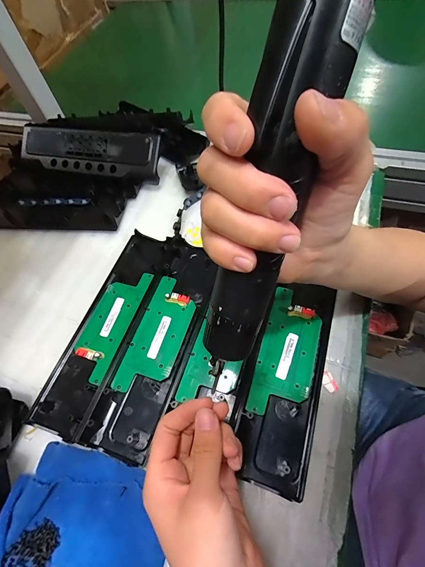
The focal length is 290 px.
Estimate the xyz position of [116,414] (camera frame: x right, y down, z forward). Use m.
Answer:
(-0.098, 0.133, 0.291)

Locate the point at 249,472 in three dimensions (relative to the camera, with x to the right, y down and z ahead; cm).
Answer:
(3.2, 16.6, 25.1)

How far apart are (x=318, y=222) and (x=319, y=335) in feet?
0.60

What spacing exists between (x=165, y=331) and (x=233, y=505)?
0.563ft

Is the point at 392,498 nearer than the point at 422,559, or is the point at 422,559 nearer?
the point at 422,559

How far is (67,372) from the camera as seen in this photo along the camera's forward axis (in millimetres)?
312

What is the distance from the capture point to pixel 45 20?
1.02 meters

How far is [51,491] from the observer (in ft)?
0.83

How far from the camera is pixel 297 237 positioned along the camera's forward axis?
5.39 inches

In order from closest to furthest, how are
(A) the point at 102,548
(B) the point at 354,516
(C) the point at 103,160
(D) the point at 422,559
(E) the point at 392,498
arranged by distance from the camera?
(A) the point at 102,548 → (D) the point at 422,559 → (E) the point at 392,498 → (B) the point at 354,516 → (C) the point at 103,160

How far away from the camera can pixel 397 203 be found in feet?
1.59

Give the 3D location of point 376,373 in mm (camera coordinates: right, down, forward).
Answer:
(278, 154, 489)

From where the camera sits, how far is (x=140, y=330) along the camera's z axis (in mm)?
326

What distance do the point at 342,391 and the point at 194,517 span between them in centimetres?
18.5

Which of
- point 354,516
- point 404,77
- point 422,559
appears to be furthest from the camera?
point 404,77

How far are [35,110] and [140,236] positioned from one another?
1.070 feet

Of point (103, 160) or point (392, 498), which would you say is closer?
point (392, 498)

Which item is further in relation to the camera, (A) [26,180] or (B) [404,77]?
(B) [404,77]

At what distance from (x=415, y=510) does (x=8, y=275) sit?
0.56m

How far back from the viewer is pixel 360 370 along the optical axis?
0.30 metres

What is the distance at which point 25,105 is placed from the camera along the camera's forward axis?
1.617ft

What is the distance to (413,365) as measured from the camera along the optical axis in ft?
3.31

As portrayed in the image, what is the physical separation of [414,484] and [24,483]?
0.40 m
